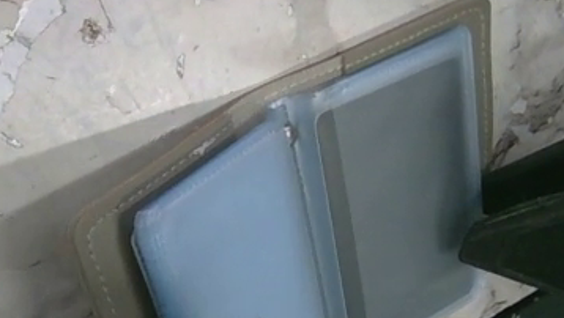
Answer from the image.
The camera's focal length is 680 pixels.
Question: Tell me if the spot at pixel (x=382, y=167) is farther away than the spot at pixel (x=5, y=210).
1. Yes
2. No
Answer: 1

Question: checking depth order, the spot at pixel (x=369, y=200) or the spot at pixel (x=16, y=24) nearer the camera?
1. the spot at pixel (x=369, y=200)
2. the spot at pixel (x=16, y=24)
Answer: 2

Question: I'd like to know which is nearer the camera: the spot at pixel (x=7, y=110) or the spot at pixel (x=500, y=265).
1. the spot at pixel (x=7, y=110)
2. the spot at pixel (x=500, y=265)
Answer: 1

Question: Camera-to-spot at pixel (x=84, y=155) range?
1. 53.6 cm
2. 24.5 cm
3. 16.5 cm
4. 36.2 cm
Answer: 3

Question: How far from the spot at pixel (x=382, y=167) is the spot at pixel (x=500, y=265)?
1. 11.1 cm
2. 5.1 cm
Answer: 2

